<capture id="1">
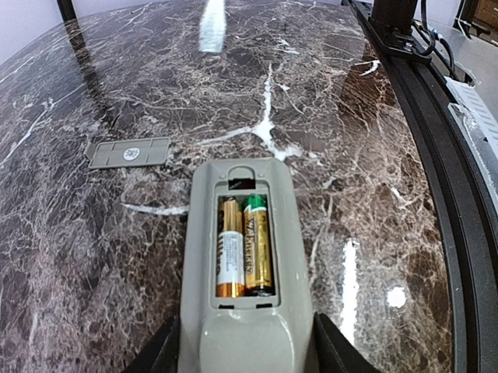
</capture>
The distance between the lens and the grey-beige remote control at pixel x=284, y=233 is 104 millimetres.
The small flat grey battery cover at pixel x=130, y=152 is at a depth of 162 millimetres.
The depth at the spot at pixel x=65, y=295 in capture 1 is 107 millimetres.
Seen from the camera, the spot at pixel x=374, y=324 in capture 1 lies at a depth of 97 millimetres.
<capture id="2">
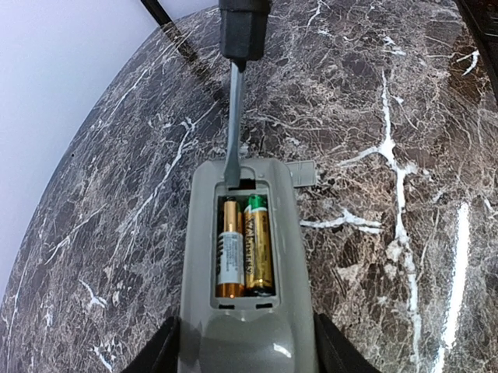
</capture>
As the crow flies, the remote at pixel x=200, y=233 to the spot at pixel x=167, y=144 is 239 millimetres.
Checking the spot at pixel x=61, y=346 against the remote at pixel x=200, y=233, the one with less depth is the remote at pixel x=200, y=233.
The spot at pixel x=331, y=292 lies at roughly 163 millimetres from the camera.
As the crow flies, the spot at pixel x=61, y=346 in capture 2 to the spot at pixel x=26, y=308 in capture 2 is 151 millimetres.
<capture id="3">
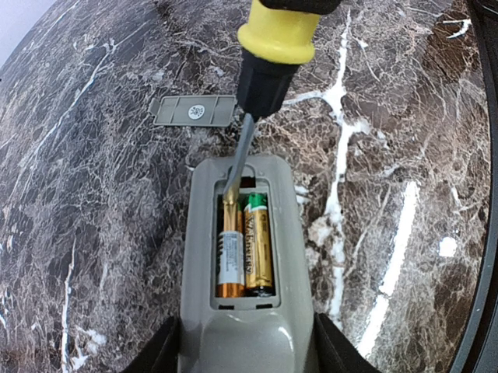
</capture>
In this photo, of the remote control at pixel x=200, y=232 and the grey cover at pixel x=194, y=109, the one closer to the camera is the remote control.
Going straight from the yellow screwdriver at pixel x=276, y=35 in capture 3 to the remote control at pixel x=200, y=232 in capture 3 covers 78 millimetres.
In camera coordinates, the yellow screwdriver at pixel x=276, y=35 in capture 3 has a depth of 50 millimetres.
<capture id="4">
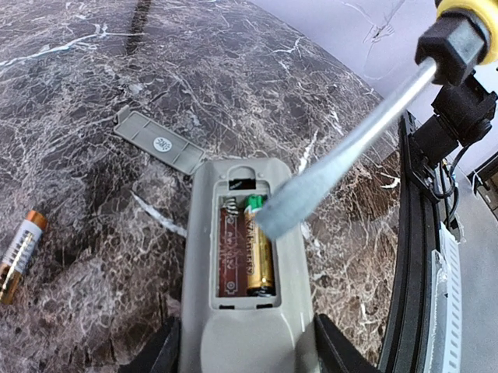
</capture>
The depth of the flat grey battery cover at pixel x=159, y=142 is 153 millimetres.
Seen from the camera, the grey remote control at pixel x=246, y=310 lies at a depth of 82 millimetres.
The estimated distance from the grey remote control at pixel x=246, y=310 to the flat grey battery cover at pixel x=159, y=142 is 111 millimetres.
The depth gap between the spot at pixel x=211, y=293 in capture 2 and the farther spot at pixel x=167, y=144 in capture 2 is 232 millimetres.
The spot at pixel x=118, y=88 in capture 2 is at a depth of 513 millimetres.
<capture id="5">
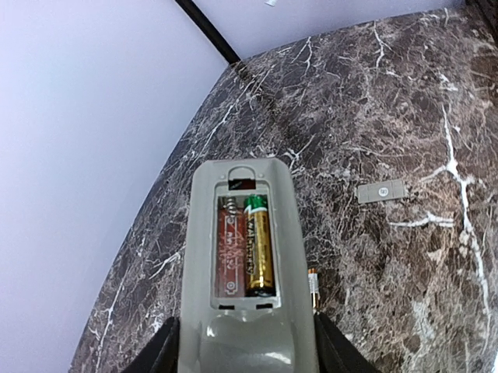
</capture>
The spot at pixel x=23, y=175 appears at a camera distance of 420 millimetres.
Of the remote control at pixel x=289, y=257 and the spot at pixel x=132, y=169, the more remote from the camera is the spot at pixel x=132, y=169.
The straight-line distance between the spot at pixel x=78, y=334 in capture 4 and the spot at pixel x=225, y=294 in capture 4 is 64 millimetres.
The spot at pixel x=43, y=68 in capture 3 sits 259 millimetres from the camera.
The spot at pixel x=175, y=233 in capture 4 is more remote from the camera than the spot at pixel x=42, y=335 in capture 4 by 55 millimetres.
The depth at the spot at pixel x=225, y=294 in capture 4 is 90 millimetres.
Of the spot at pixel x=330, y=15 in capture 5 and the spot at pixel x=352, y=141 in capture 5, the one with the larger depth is the spot at pixel x=330, y=15 in capture 5.
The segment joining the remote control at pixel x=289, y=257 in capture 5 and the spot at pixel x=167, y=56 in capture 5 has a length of 728 millimetres.
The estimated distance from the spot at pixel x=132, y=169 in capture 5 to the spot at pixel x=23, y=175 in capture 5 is 267 millimetres.
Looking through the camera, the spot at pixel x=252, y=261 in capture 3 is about 96 millimetres away.
